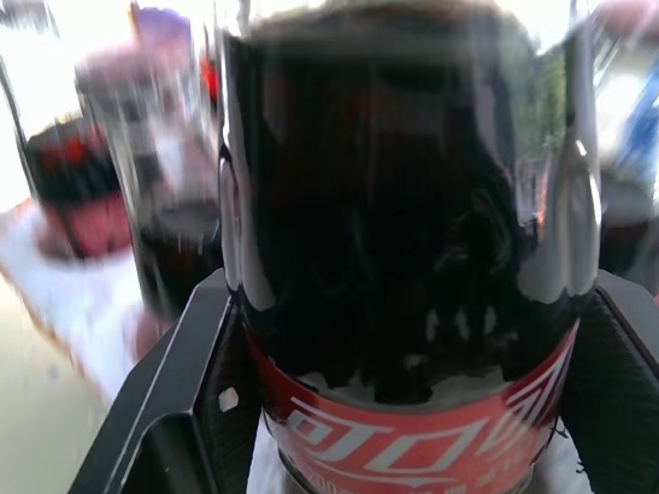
What's the camera's distance to the spot at pixel (600,363) in centimetres? Round it. Number only.
7

Give me the depth of the spot at pixel (246,381). (Unit: centimetres) Round it. Number only.
7

Please give distance of the spot at pixel (472,441) from the spot at pixel (646,293). (Unit: centimetres) Round it. Number only.
4

How far does the spot at pixel (472,441) lie from the point of view of this shot in centimetres? Round it. Number only.
6

Give the depth of the spot at pixel (280,425) relative to the camera. (Unit: centimetres) Round it. Number only.
7

From the camera, how far is the spot at pixel (498,465) in centimetres? Round it. Number only.
6

